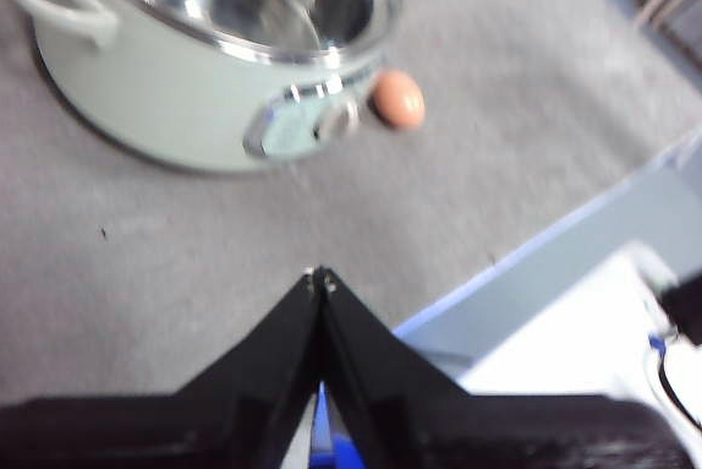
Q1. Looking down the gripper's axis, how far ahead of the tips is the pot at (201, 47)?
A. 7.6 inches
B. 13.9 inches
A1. A

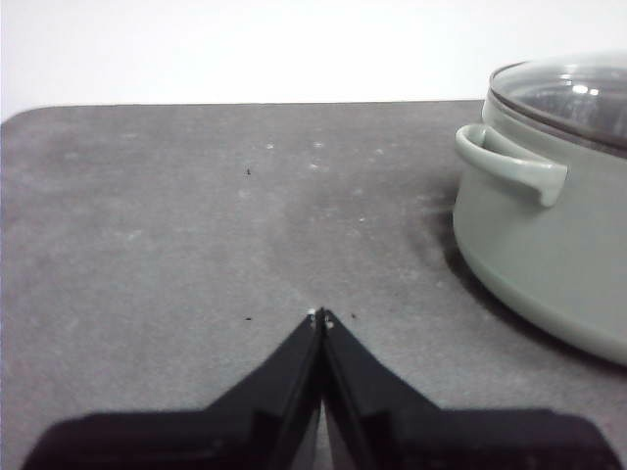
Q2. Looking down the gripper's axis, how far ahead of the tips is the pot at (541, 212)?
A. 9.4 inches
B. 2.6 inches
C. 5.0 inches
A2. C

